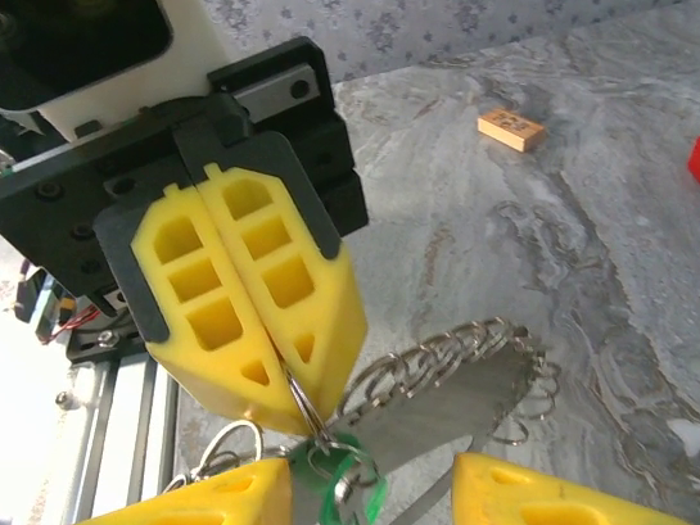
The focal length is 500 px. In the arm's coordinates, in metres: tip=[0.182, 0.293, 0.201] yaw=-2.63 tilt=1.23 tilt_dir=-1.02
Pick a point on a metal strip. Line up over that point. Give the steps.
Metal strip: at (138, 466)
Where the gripper would land: below the image
Error right in the image ≈ -0.166 m
Error up in the image ≈ 0.102 m
Image right, in the arm's axes = (cos(yaw), sin(yaw)) = (cos(-2.63), sin(-2.63)) = (-0.872, -0.490)
Image up, in the arm's axes = (-sin(yaw), cos(yaw)) = (0.490, -0.872)
Move = error right · image right + error up · image up = -0.166 · (-0.872, -0.490) + 0.102 · (0.490, -0.872) = (0.195, -0.008) m
Target = tip + move = (0.182, 0.293) + (0.195, -0.008) = (0.377, 0.285) m
Length of the move = √(0.195² + (-0.008)²) = 0.195 m
Lined up before the move (within 0.02 m)? 0.195 ≥ 0.02, so no
